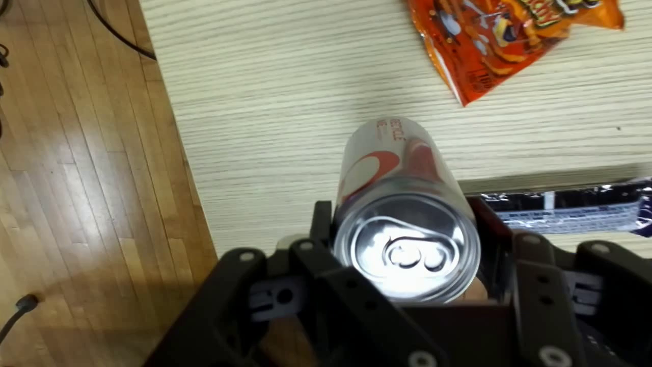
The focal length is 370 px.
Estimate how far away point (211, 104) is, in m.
0.28
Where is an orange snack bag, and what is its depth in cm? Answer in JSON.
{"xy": [487, 36], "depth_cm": 20.0}
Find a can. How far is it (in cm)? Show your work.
Location: (406, 236)
Endpoints: (335, 209), (471, 209)
Size in pixels = 471 − 335 = 136 px
Real size ≈ 5.1 cm
Depth = focal length × real size / size in pixels = 370 × 5.1 / 136 = 13.9 cm
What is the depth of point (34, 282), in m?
1.43
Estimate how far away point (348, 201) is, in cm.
14.5
